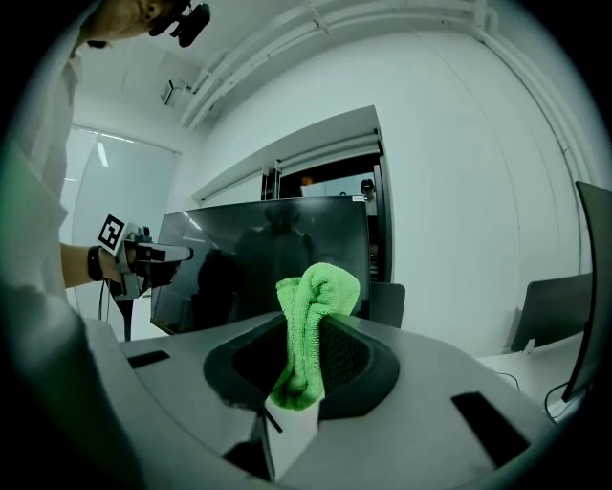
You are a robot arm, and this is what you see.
What is the true 3D distance from point (265, 275) to the green cloth located at (313, 307)?
Answer:
204 millimetres
Which is closer to the camera if you compare the green cloth located at (313, 307) and point (304, 206)?
Answer:
The green cloth located at (313, 307)
distance from camera to point (266, 166)?
Answer:
1054 millimetres
Let me know whether point (242, 249) is farther from the camera than 200 millimetres.
Answer:
Yes
Give the depth of point (265, 275) relative to the camera.
Answer:
270 millimetres
how far away is point (412, 200) from point (242, 249)
Answer:
547 millimetres
